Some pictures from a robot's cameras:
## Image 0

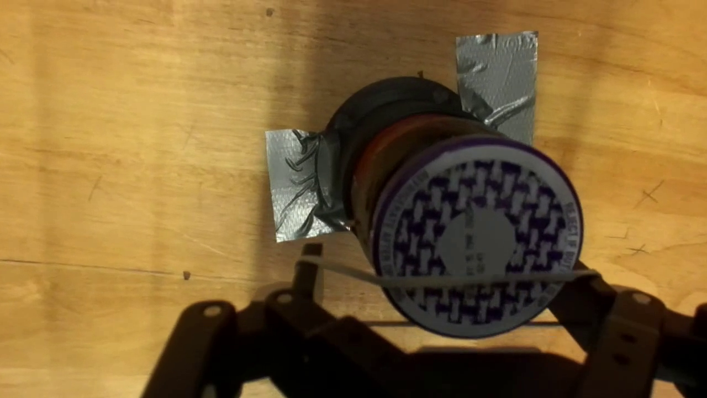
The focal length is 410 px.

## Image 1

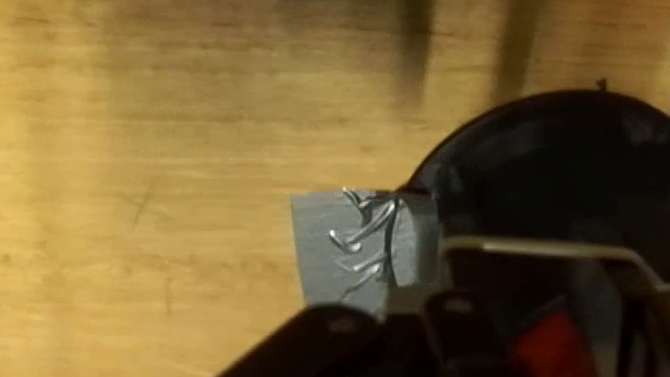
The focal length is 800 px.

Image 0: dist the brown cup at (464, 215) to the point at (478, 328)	40 mm
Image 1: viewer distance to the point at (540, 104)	227 mm
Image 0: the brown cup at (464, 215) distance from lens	121 mm
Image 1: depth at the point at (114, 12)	206 mm
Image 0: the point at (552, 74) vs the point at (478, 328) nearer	The point at (478, 328)
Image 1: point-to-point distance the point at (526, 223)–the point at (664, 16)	70 mm
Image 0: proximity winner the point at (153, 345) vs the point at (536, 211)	The point at (536, 211)
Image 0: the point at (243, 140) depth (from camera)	242 mm
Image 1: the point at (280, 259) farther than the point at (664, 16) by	44 mm
